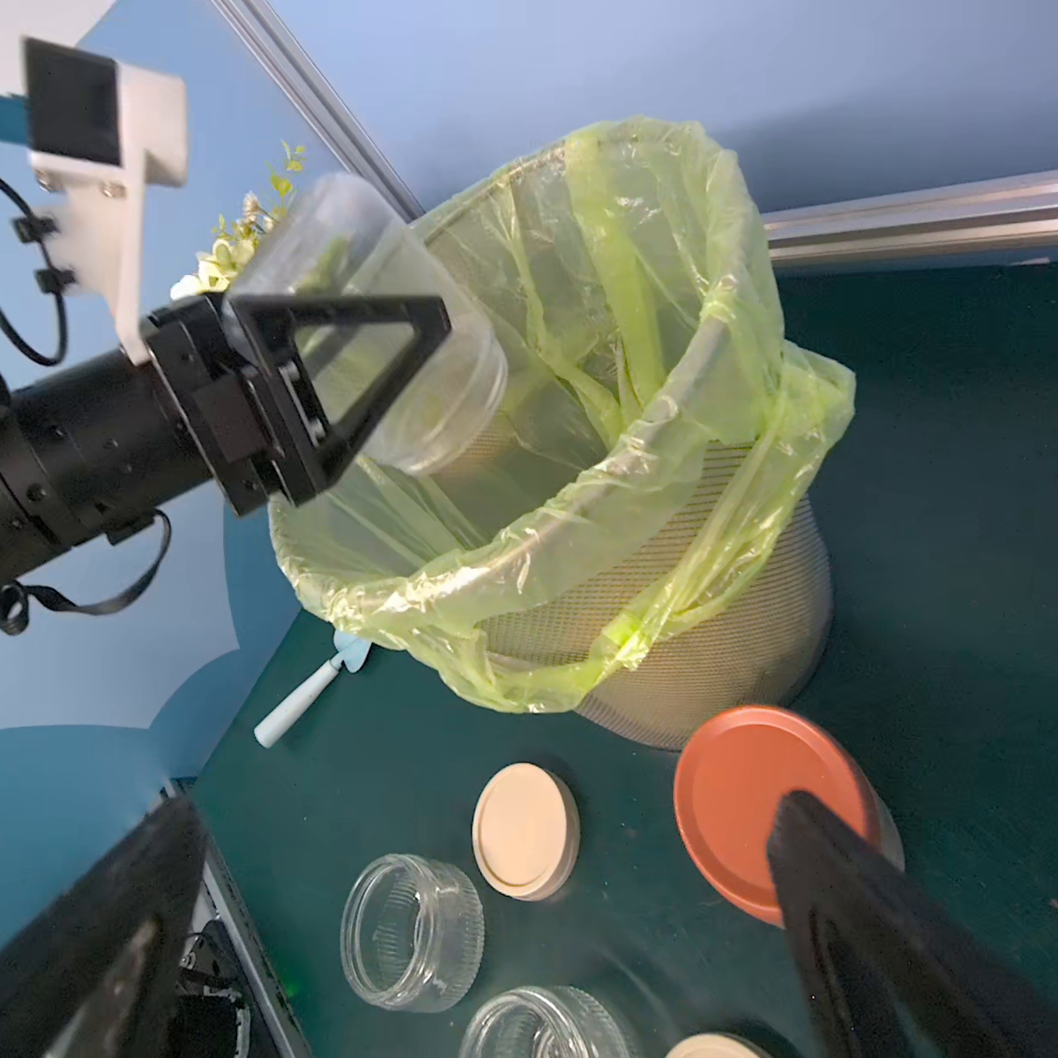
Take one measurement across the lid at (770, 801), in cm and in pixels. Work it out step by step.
Real size ≈ 8.0 cm
Edges: (695, 861), (840, 747)
Size in the image = √((840 - 695)² + (861 - 747)²) = 184 px
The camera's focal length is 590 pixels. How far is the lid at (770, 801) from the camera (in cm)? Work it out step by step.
Distance from the camera = focal length × real size / size in the image = 590 × 8.0 / 184 = 25.7 cm
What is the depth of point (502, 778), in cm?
45.4
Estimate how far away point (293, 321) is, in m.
0.188
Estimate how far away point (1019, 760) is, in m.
0.305
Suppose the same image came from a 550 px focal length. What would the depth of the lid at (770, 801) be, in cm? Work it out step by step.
Distance from the camera = focal length × real size / size in the image = 550 × 8.0 / 184 = 23.9 cm
